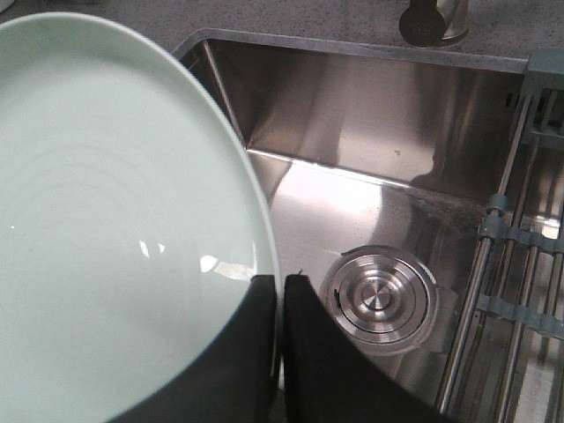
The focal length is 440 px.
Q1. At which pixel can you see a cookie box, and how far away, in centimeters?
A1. There isn't a cookie box in this view.

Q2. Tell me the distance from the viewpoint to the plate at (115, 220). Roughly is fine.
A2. About 17 cm from the camera.

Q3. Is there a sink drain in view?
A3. Yes

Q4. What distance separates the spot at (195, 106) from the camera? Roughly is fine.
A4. Roughly 15 cm from the viewpoint.

